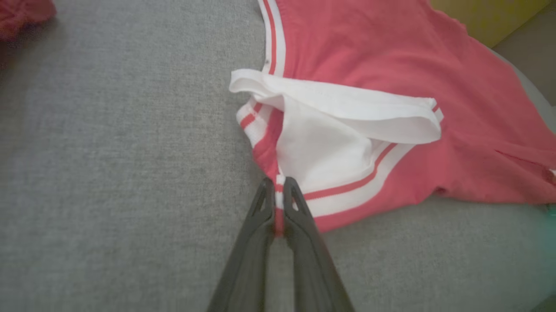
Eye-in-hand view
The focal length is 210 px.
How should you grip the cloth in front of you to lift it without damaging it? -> Pinch a fold of the fabric gently but firmly and lift it slowly so it doesn't snag or stretch.
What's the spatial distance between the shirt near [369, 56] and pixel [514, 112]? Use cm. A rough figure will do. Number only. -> 22
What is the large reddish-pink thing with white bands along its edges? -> A piece of clothing
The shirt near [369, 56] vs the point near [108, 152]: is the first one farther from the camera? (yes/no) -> Yes
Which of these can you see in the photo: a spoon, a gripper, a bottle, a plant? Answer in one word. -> Gripper
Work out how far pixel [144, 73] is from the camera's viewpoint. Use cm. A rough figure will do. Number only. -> 12
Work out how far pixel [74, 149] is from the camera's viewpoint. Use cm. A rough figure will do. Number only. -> 10
